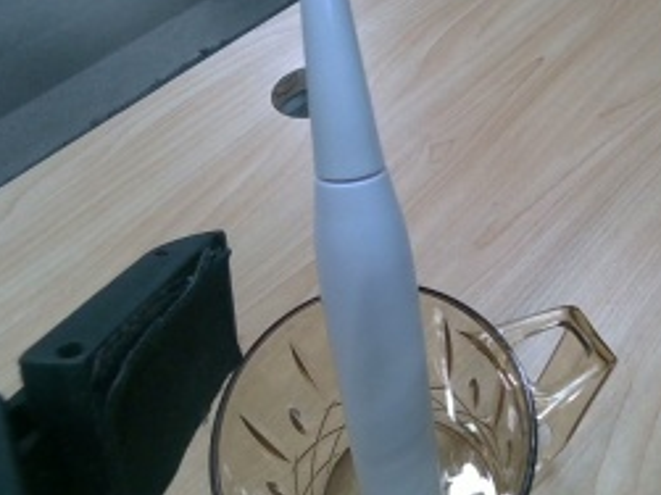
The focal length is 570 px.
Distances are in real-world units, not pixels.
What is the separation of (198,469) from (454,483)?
4.13 inches

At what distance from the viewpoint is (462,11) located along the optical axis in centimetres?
38.0

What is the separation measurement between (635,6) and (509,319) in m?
0.25

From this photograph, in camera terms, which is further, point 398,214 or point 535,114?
point 535,114

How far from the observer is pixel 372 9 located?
39.9cm

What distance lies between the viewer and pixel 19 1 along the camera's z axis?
5.430 ft

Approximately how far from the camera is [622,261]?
25.2 cm

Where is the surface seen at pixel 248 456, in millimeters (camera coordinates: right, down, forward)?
(-20, 53, 152)

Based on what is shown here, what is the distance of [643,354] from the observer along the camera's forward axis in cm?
22.6

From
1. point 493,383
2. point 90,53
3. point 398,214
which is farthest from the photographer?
point 90,53

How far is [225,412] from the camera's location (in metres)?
0.14

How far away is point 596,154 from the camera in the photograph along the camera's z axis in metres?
0.29

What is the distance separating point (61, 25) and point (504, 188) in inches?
62.07

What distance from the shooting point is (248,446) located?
0.501ft

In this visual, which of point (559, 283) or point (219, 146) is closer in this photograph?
point (559, 283)

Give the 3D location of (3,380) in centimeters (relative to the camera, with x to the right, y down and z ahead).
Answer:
(-14.6, 6.0, 28.6)

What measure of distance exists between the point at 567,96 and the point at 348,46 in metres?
0.25

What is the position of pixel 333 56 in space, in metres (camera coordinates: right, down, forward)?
(0.001, -0.038, 0.114)

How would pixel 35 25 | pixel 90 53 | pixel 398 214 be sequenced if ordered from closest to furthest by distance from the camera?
1. pixel 398 214
2. pixel 90 53
3. pixel 35 25

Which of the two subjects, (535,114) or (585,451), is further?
(535,114)

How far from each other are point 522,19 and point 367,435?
0.32 m

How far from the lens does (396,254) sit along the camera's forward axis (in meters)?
0.13

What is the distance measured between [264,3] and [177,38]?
230 millimetres
